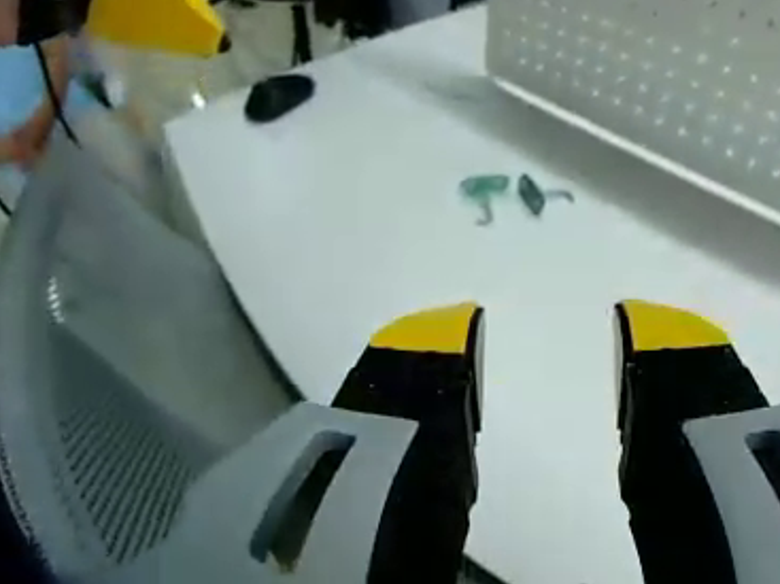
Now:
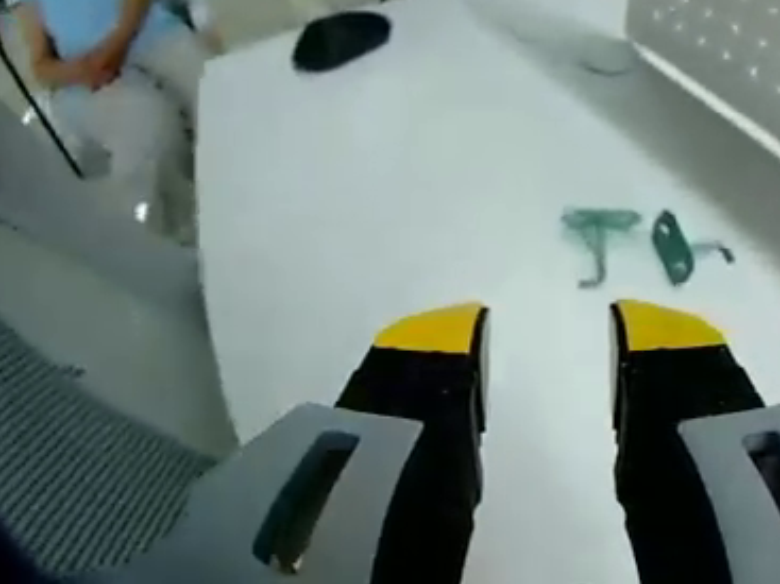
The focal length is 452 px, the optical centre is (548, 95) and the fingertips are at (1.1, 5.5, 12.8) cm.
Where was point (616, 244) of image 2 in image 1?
[496, 200]
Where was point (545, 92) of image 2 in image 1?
[431, 116]
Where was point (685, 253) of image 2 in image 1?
[539, 196]
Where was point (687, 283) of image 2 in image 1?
[542, 214]
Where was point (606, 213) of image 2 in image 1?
[488, 178]
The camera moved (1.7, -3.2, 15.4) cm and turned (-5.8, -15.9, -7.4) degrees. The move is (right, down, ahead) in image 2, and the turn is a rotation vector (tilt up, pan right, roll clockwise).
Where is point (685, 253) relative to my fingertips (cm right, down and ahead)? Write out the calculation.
Same point in image 1: (539, 196)
Lens distortion: too large to triangulate
Estimated depth: about 21.8 cm
Right of the camera: about 7.2 cm
Down from the camera: about 8.3 cm
Offset = (right, down, depth) - fingertips = (7.2, 8.3, 21.8) - (1.1, 5.5, 12.8) = (6.1, 2.8, 9.0) cm
Between the fingers? no
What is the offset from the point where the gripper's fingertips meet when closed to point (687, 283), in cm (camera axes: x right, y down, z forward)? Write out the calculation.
Same point in image 1: (542, 214)
Lens distortion: too large to triangulate
Estimated depth: about 22.3 cm
Right of the camera: about 7.6 cm
Down from the camera: about 10.3 cm
Offset = (right, down, depth) - fingertips = (7.6, 10.3, 22.3) - (1.1, 5.5, 12.8) = (6.5, 4.8, 9.5) cm
Between the fingers? no
